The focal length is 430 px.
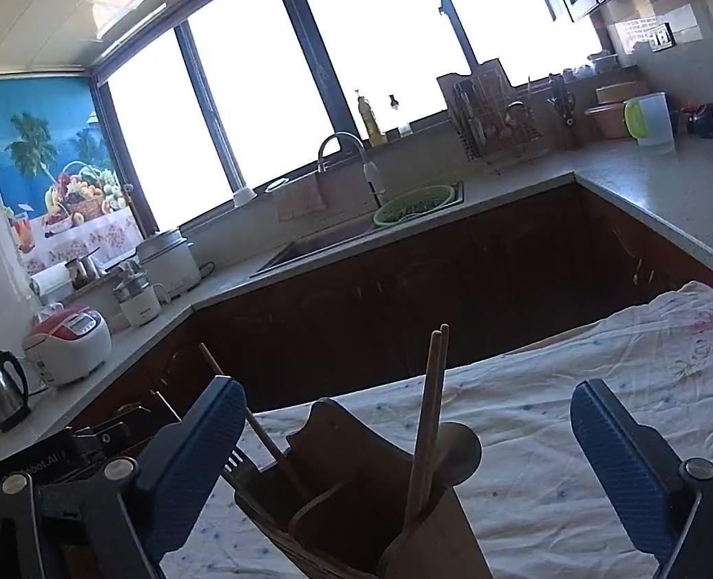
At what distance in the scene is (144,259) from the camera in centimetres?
179.4

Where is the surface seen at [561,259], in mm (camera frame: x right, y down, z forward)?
(618, -87, 1176)

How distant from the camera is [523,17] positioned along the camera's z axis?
1.511m

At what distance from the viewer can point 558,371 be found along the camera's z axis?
441 mm

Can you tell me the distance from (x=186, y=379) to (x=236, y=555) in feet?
3.797

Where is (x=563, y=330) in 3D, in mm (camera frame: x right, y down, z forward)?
(669, 143, 1262)

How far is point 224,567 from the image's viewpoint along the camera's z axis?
0.365 m

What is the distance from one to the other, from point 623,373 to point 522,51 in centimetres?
171.1

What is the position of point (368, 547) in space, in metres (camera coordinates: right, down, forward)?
(0.003, 0.167, 0.239)

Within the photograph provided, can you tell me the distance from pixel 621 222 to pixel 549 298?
48.0 cm

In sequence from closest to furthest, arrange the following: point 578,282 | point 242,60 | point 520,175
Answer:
point 578,282
point 520,175
point 242,60

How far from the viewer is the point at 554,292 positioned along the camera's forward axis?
1.223 meters

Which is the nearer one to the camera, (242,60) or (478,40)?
(478,40)

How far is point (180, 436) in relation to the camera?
88 mm

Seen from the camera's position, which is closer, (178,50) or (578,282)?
(578,282)

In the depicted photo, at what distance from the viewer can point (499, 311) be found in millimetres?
1291

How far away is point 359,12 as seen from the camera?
168.7 centimetres

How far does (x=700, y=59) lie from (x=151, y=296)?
2159 mm

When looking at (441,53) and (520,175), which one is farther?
(441,53)

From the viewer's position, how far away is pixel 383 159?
1713 millimetres

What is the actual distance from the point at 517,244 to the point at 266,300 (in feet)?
2.826

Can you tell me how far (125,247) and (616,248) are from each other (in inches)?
90.59

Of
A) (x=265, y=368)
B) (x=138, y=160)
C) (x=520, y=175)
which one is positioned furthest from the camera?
(x=138, y=160)
